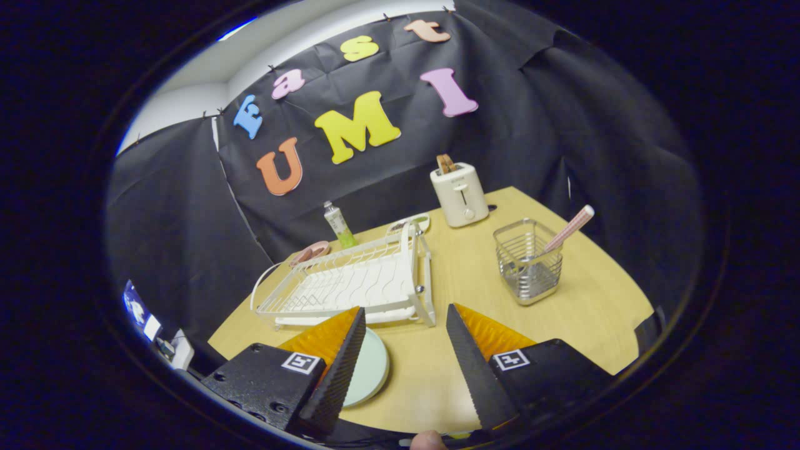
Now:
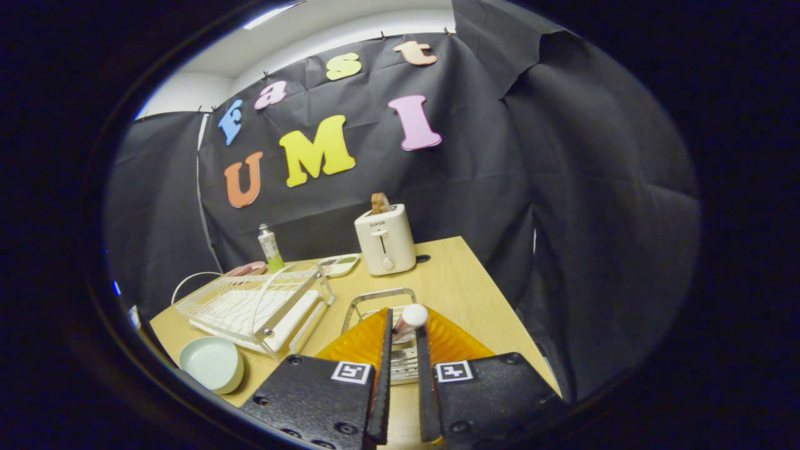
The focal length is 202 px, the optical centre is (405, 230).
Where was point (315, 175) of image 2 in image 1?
[361, 148]
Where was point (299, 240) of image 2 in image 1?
[354, 213]
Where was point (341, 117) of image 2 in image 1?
[376, 93]
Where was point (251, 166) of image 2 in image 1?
[287, 153]
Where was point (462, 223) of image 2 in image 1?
[507, 176]
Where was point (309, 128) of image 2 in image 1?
[344, 106]
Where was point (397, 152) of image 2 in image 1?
[440, 119]
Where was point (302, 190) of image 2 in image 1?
[349, 165]
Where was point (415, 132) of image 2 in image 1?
[453, 100]
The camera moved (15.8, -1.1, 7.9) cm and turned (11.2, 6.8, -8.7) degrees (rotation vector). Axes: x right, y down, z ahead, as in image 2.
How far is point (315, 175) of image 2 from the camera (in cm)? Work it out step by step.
Match in image 1: (361, 148)
Lens distortion: too large to triangulate
Estimated depth ≈ 77.8 cm
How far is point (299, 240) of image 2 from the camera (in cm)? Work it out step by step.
Match in image 1: (354, 213)
Lens distortion: too large to triangulate
Estimated depth ≈ 83.2 cm
